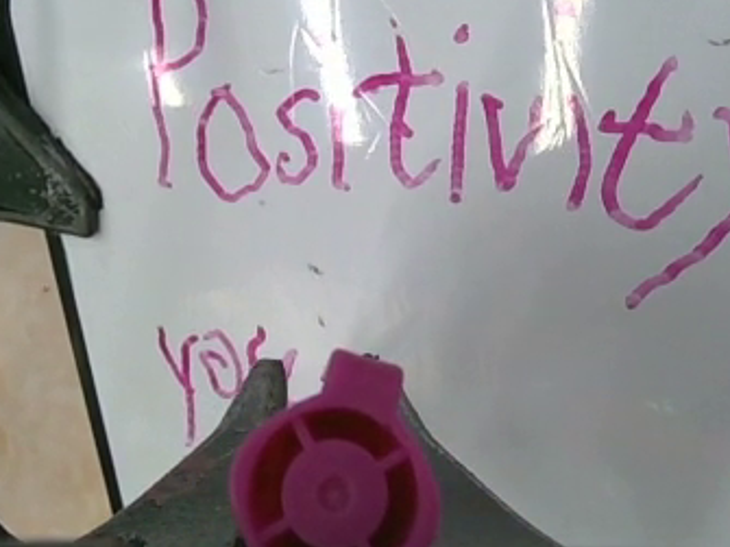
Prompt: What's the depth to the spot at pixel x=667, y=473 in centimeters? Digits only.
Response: 17.3

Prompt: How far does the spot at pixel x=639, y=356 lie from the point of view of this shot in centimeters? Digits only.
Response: 16.9

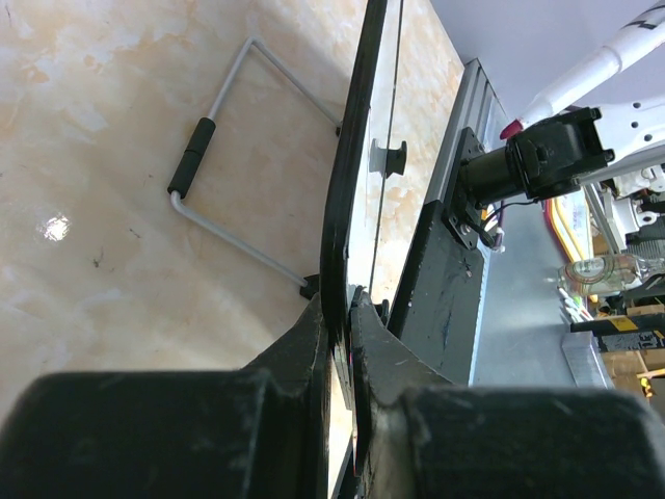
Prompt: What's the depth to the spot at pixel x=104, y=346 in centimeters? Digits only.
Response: 17.8

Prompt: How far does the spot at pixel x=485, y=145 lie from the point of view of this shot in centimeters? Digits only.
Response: 62.3

